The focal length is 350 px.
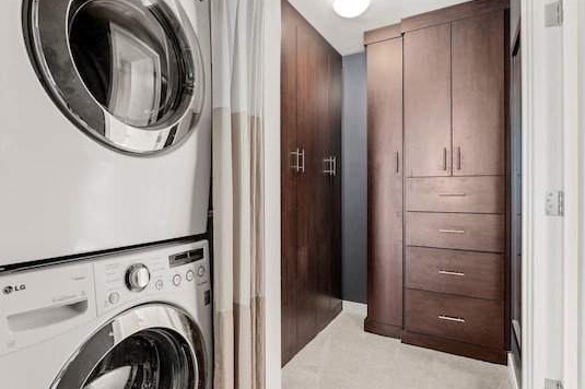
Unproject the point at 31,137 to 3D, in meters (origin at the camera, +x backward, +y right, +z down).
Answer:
(-0.67, -0.52, -0.11)

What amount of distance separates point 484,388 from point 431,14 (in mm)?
2369

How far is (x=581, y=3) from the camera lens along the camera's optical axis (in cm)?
113

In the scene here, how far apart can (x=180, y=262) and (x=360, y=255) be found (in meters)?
2.34

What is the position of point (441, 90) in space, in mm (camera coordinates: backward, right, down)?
(-2486, 1019, -721)

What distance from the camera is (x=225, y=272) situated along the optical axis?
1.09m

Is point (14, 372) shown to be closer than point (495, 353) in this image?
Yes

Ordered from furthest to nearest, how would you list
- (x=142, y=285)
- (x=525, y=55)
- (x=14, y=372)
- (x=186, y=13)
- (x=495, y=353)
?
(x=495, y=353), (x=525, y=55), (x=186, y=13), (x=142, y=285), (x=14, y=372)

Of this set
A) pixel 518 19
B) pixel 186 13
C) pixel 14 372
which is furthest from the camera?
pixel 518 19

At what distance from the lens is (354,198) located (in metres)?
3.18

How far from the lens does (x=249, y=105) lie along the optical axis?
119cm

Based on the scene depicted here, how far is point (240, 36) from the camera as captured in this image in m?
1.13

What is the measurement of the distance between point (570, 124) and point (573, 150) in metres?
0.10

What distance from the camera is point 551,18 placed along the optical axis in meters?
1.38

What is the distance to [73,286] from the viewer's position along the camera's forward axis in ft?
2.47

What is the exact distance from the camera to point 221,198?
109 cm

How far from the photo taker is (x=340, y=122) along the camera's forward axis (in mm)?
3167

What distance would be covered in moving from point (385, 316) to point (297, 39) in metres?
2.10

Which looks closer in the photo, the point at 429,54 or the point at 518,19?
the point at 518,19

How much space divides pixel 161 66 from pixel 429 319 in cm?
236

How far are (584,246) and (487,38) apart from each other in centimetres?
171

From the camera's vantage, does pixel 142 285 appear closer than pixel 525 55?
Yes

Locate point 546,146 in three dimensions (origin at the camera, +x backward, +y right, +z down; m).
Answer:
(-1.39, 0.95, -0.18)
